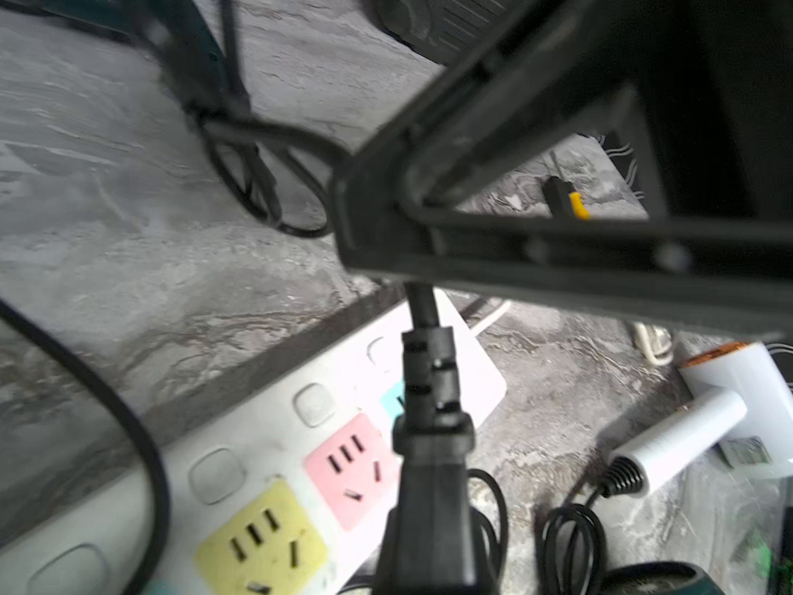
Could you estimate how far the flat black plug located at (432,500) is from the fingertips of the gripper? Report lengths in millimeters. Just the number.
22
